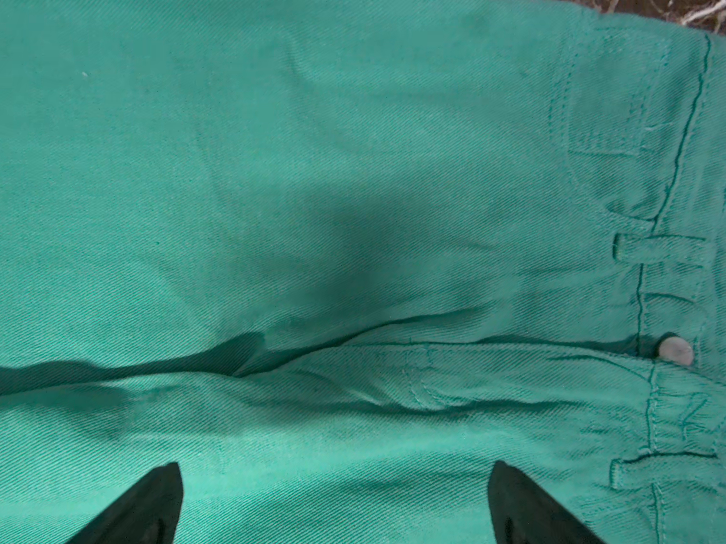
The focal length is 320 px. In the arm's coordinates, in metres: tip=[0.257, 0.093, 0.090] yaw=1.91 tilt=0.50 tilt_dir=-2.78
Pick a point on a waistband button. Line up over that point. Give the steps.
Waistband button: at (676, 351)
Where the gripper would land: (333, 408)
Error right in the picture ~ 0.186 m
Error up in the picture ~ 0.026 m
Picture right, in the arm's axes = (cos(yaw), sin(yaw)) = (cos(1.91), sin(1.91)) = (-0.333, 0.943)
Picture up, in the arm's axes = (-sin(yaw), cos(yaw)) = (-0.943, -0.333)
Move = error right * picture right + error up * picture up = 0.186 * (-0.333, 0.943) + 0.026 * (-0.943, -0.333) = (-0.086, 0.167) m
New position = tip + move = (0.257, 0.093) + (-0.086, 0.167) = (0.171, 0.260) m
Distance to move = sqrt((-0.086)**2 + 0.167**2) = 0.188 m
Lined up before the move (within 0.02 m)? 0.188 >= 0.02, so no
